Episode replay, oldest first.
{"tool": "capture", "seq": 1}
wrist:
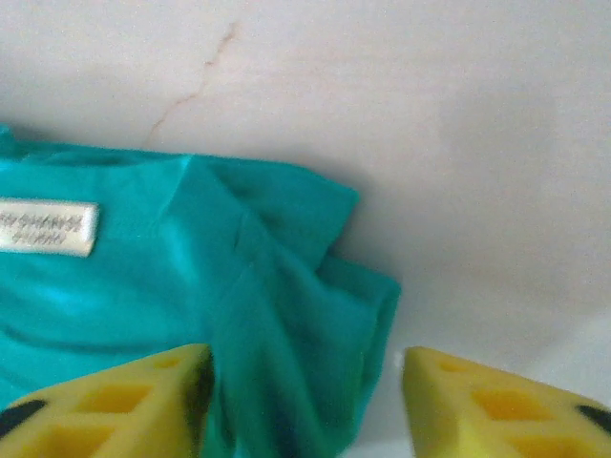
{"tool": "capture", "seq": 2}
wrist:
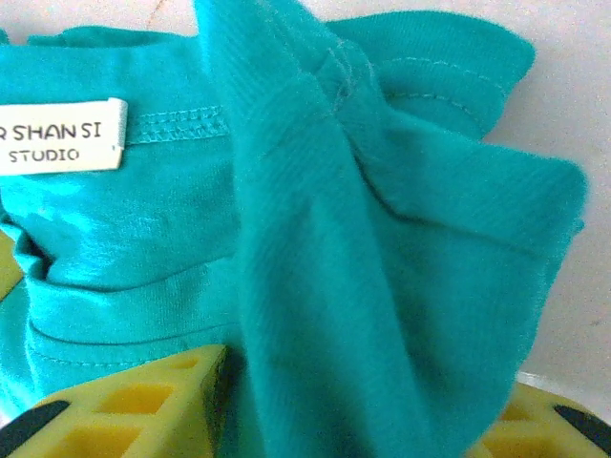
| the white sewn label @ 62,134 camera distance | 0.10 metres |
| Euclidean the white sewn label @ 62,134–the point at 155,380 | 0.07 metres |
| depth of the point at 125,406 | 0.07 metres |
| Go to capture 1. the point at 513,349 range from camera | 0.11 metres |
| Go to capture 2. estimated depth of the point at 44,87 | 0.10 metres |
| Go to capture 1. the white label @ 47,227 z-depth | 0.12 metres |
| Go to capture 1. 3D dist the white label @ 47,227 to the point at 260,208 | 0.07 metres |
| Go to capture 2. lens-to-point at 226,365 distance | 0.09 metres |
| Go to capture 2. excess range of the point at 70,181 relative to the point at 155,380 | 0.03 metres |
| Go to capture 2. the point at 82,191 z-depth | 0.10 metres |
